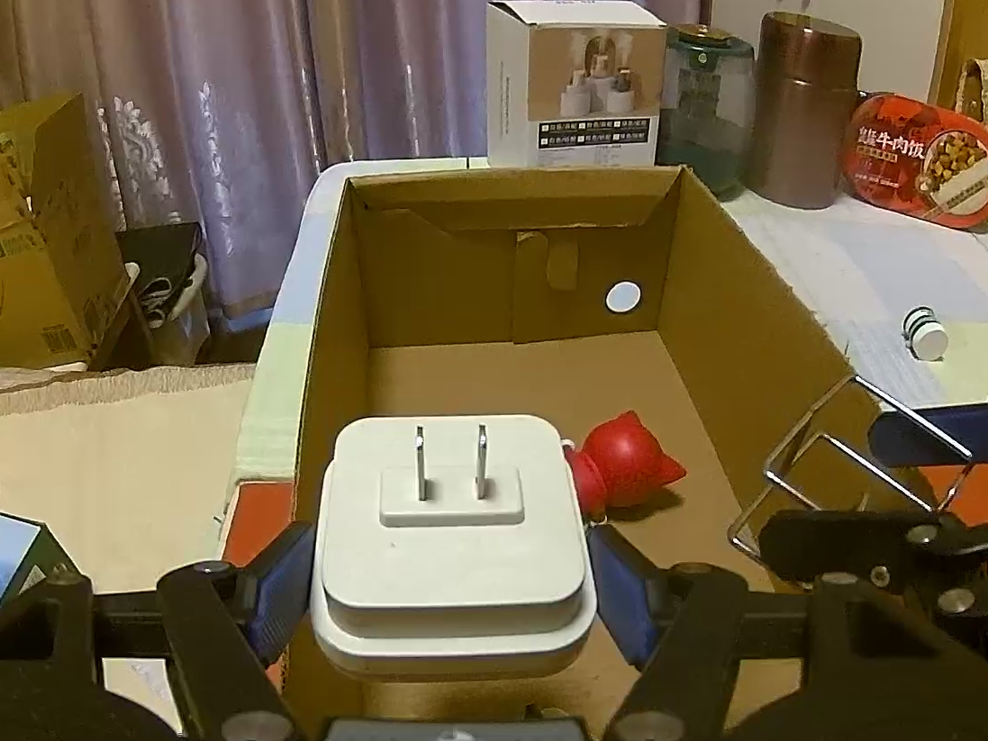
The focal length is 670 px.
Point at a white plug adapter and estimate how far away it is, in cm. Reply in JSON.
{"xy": [452, 540], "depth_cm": 13.0}
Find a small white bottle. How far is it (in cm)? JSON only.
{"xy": [928, 333], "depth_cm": 42.7}
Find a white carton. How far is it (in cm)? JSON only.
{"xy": [576, 85], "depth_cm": 53.9}
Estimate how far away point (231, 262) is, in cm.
170.1
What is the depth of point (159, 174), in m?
1.56
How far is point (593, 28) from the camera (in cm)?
50.8
